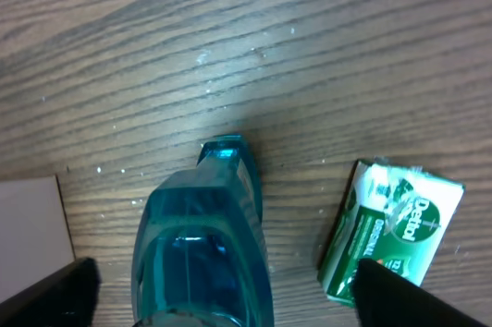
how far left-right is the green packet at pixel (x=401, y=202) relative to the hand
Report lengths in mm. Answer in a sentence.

The lateral offset of the green packet at pixel (x=401, y=202) from the gripper fingertips is 102 millimeters right.

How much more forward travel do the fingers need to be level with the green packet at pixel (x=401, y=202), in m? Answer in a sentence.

The approach depth from the fingertips to the green packet at pixel (x=401, y=202) is about 0.074 meters.

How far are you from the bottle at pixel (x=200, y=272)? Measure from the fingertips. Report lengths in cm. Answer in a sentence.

Measured from the fingertips, the bottle at pixel (x=200, y=272) is 2.2 centimeters away.

